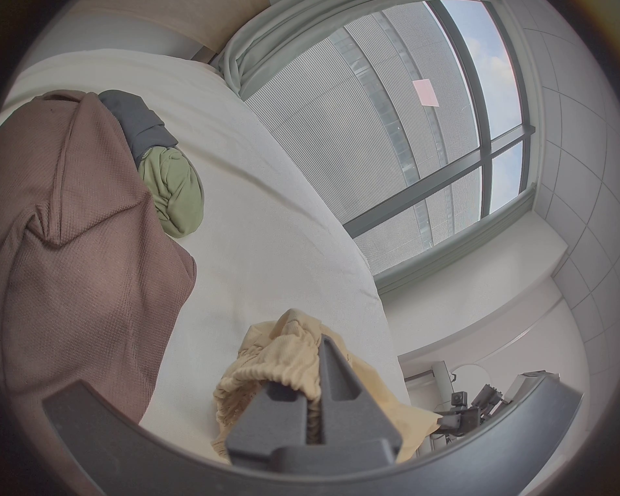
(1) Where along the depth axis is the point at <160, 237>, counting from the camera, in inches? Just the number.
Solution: 5.6
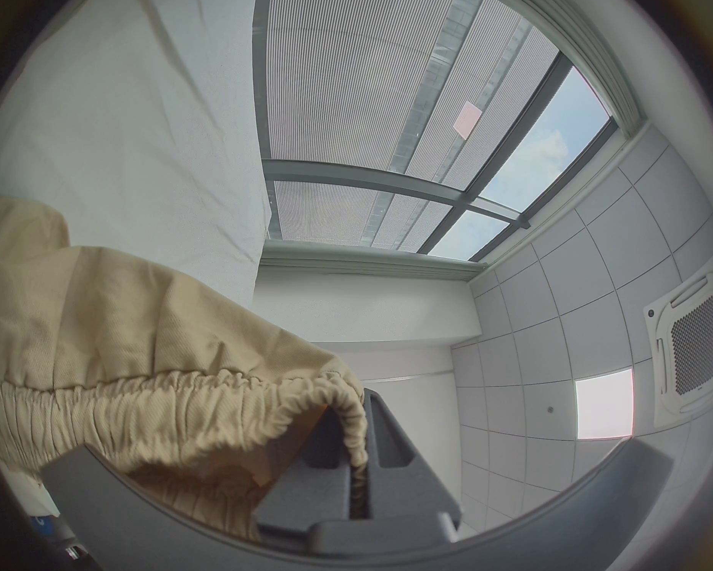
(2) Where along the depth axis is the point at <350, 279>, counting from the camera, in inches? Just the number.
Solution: 86.4
